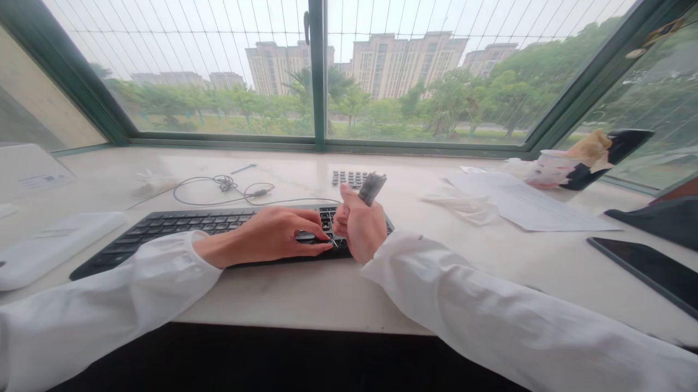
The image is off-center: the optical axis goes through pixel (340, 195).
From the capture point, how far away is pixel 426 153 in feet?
2.573

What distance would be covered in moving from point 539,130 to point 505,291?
0.981m

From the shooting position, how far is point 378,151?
78.0cm

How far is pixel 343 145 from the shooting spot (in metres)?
0.782

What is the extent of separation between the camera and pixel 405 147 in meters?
0.778

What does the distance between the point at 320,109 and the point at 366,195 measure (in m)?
0.592

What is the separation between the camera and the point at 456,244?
26.9cm

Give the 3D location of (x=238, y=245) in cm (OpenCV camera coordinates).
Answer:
(-11.3, 7.4, 18.7)

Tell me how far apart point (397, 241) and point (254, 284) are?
178 mm

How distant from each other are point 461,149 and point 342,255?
872mm

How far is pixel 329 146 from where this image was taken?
0.776 metres

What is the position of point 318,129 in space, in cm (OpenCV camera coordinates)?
(-8.8, -35.1, 68.7)

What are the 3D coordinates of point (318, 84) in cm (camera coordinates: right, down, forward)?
(-7.2, -50.2, 57.9)

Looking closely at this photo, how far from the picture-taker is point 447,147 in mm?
775

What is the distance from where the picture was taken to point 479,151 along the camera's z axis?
2.557 feet

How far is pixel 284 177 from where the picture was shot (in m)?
0.502

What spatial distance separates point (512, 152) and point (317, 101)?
35.45 inches

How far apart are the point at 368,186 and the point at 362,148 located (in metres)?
0.638
